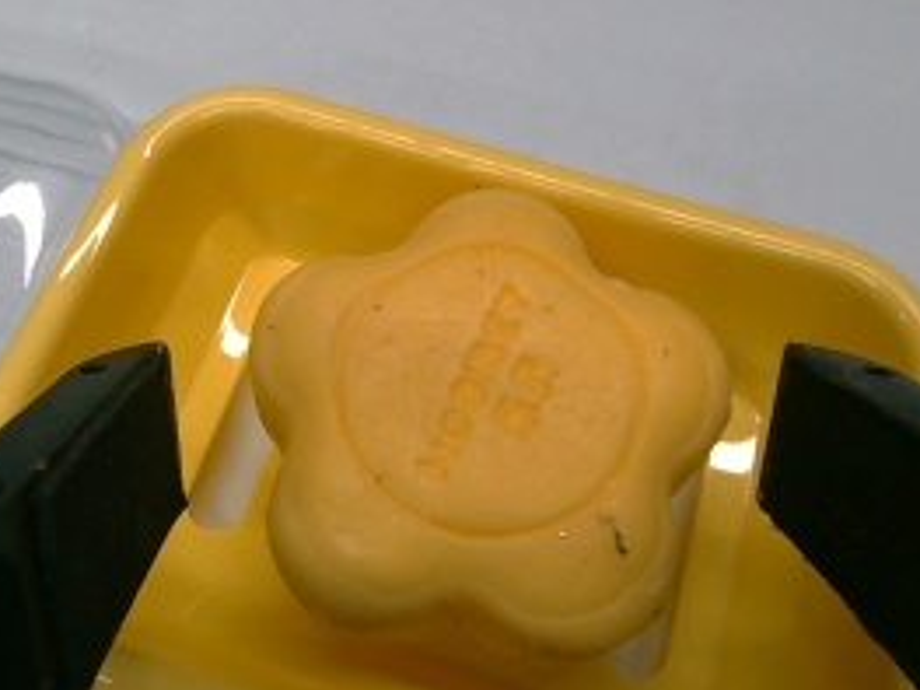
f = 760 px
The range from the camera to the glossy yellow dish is 5 inches.
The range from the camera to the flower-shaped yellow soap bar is 4 inches.
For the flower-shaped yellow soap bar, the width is 2 inches.
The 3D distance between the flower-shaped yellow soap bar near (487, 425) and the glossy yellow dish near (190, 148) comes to 3 inches.
